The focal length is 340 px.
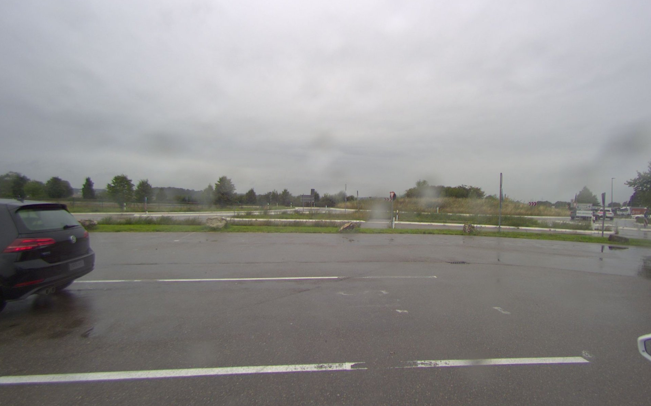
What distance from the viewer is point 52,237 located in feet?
14.2

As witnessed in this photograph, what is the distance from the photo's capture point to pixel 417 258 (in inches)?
342

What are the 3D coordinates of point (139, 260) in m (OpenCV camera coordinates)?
(-4.34, 1.30, 7.86)

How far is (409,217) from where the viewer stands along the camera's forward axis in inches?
1379

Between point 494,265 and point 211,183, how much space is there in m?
69.5

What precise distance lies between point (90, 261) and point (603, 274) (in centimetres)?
954

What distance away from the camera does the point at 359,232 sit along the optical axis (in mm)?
15111

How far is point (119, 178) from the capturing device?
4549 cm

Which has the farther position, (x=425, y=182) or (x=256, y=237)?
(x=425, y=182)

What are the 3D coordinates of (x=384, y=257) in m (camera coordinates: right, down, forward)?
(1.53, 1.36, 8.68)

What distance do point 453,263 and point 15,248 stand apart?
799 cm

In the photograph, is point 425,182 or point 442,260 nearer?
point 442,260

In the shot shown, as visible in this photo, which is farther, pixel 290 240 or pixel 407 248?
pixel 290 240

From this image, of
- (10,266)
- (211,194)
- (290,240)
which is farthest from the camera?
(211,194)

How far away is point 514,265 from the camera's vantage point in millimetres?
8088

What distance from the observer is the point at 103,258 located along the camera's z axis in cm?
523

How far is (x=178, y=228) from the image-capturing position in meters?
14.6

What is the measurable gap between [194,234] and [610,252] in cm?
1394

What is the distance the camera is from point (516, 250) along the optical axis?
404 inches

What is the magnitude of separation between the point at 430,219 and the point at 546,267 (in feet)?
87.8

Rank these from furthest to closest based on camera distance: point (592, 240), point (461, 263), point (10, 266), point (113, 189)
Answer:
point (113, 189) → point (592, 240) → point (461, 263) → point (10, 266)

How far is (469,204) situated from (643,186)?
33.2 meters

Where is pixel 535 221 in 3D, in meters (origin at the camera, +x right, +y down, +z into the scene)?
(19.40, 1.66, 30.86)
